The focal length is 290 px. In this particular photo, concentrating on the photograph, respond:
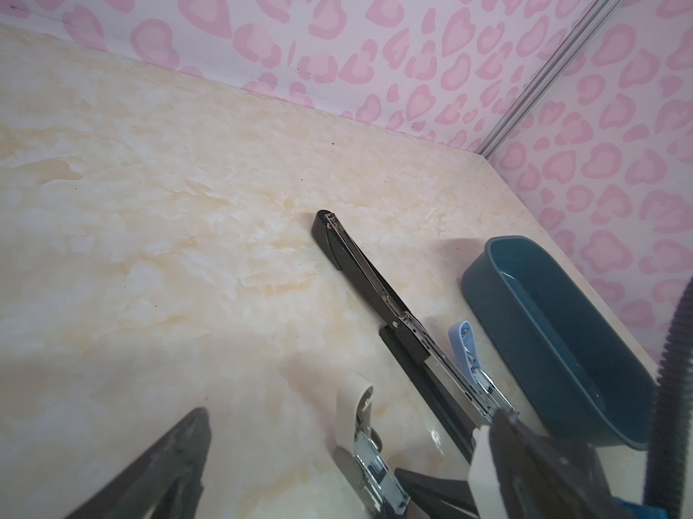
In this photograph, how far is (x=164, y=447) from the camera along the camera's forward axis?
0.248ft

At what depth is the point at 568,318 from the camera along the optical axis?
413 mm

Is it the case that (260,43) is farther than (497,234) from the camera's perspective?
No

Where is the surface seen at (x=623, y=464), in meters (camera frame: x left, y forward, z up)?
(-0.330, 0.344, -0.228)

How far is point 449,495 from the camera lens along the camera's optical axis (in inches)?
7.35

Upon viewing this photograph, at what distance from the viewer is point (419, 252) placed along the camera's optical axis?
1.352ft

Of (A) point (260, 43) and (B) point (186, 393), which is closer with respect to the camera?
(B) point (186, 393)

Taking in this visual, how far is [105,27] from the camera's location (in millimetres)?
381

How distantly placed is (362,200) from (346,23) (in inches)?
11.53

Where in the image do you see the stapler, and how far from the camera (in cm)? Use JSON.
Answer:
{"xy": [354, 405], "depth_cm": 18.0}

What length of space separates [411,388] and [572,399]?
16.4 cm

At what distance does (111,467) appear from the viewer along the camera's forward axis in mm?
164

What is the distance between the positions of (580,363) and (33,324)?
578mm

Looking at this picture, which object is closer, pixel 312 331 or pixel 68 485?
pixel 68 485

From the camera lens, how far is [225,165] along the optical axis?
1.134 feet

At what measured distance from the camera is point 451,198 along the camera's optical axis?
1.845 ft

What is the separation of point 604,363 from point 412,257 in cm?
28.3

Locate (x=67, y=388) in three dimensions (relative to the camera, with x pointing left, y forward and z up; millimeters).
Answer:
(169, 176, -73)
